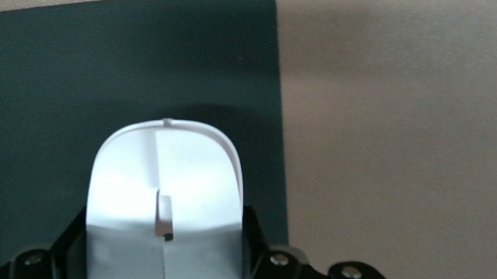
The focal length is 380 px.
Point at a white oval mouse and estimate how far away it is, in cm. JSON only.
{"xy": [165, 201], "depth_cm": 13.1}
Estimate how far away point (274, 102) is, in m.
0.179
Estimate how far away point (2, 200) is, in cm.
19.0
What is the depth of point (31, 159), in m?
0.185
